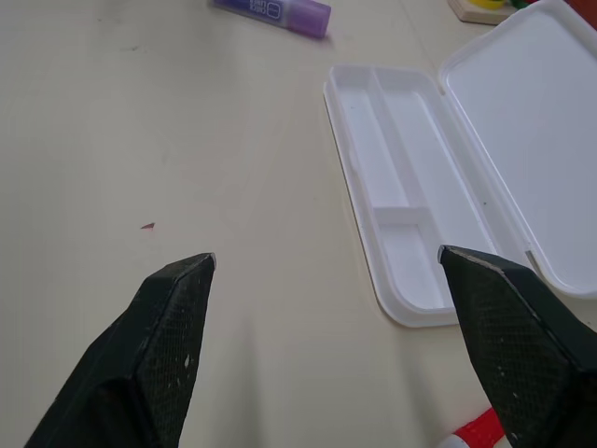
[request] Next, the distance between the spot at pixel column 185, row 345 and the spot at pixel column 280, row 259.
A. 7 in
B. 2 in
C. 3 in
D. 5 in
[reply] D. 5 in
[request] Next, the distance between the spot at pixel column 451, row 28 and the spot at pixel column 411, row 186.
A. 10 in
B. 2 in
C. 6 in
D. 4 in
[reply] A. 10 in
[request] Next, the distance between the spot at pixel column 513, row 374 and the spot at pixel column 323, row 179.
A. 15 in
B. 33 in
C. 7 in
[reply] C. 7 in
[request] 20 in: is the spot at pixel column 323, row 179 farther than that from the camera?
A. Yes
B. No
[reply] B. No
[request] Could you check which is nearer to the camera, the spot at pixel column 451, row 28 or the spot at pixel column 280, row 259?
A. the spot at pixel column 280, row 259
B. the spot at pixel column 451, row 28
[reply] A. the spot at pixel column 280, row 259
